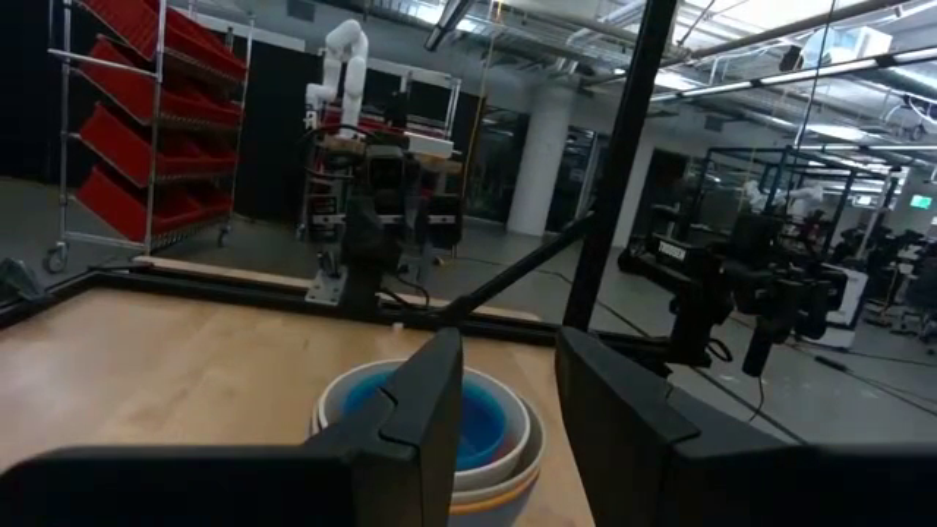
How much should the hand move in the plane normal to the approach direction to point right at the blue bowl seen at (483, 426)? left 2 millimetres, down 177 millimetres
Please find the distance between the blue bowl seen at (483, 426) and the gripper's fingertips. 264 millimetres
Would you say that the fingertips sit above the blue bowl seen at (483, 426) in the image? yes
